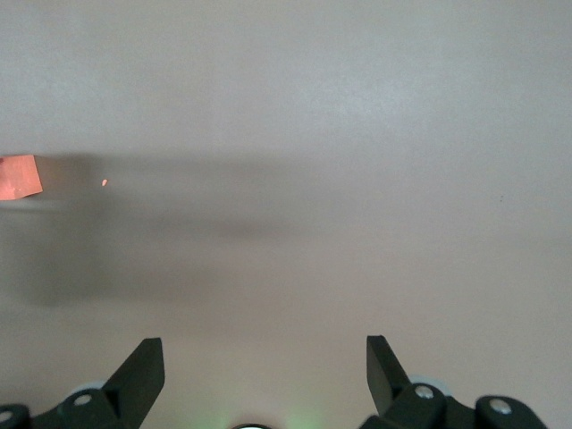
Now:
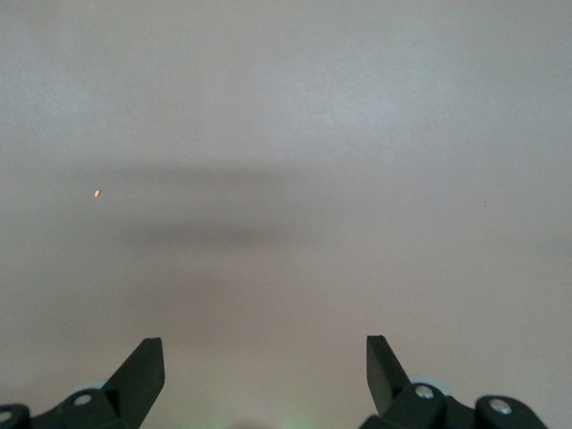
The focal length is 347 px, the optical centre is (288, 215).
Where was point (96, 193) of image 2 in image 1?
[104, 182]
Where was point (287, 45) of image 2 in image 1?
[301, 31]
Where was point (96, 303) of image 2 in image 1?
[102, 293]
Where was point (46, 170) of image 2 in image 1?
[52, 157]
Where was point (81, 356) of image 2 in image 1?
[87, 346]
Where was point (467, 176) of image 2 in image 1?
[484, 170]
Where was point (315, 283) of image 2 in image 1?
[324, 278]
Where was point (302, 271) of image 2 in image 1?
[311, 265]
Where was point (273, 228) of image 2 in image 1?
[283, 220]
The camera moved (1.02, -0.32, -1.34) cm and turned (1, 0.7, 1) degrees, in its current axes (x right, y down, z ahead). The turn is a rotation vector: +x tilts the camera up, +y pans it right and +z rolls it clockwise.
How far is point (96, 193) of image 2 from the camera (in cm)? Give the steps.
Same point in image 1: (104, 182)
Lens distortion: small
With the camera's turn undone = (104, 182) rotated by (-1, -0.7, -1) degrees = (98, 191)
Shift in x = 98 − 96 = 2 px, too small to triangulate
Depth ≈ 58.8 cm
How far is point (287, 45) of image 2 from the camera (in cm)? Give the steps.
Same point in image 1: (301, 31)
Lens distortion: small
With the camera's turn undone = (301, 31) rotated by (-1, -0.7, -1) degrees = (294, 39)
Shift in x = 294 − 287 = 7 px, too small to triangulate
Depth ≈ 52.5 cm
